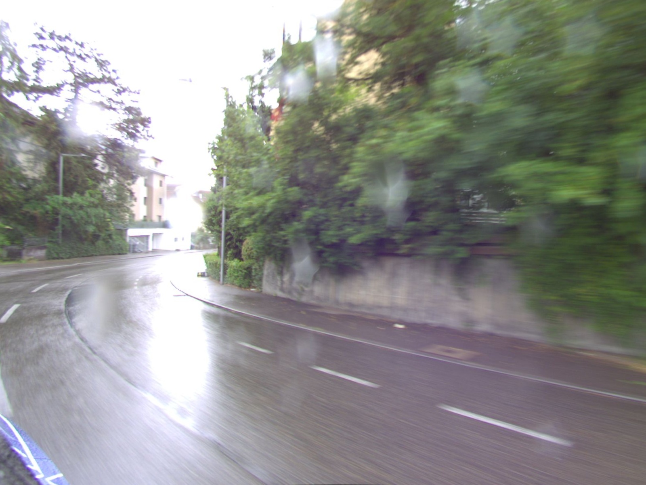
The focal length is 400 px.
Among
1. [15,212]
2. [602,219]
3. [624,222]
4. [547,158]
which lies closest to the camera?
[547,158]

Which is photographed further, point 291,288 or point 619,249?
point 291,288

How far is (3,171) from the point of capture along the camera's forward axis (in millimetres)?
30714

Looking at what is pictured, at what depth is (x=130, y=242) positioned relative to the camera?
49.3 m

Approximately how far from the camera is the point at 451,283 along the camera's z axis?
744 centimetres

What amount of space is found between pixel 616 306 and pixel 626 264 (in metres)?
0.58

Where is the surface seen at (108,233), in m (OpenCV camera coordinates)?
(-22.03, -0.96, 42.61)

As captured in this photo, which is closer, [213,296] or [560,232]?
[560,232]

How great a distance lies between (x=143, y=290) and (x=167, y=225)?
54.9 meters

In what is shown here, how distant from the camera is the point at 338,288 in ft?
33.4

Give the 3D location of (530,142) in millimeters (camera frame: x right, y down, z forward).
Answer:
(2916, -1357, 5511)

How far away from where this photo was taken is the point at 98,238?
131 ft

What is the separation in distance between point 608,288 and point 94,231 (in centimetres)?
4163

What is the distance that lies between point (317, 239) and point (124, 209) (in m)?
42.7

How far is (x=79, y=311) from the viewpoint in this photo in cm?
940

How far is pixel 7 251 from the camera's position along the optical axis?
2805 centimetres

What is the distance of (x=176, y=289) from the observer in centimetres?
1422

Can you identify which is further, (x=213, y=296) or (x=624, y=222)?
(x=213, y=296)

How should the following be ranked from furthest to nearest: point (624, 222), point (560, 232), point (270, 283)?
point (270, 283), point (560, 232), point (624, 222)

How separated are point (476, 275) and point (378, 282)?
2366mm

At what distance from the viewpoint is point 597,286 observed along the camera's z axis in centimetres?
551

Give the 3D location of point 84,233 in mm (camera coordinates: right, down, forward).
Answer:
(-21164, -803, 36852)

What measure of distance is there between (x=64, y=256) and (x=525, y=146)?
111 feet
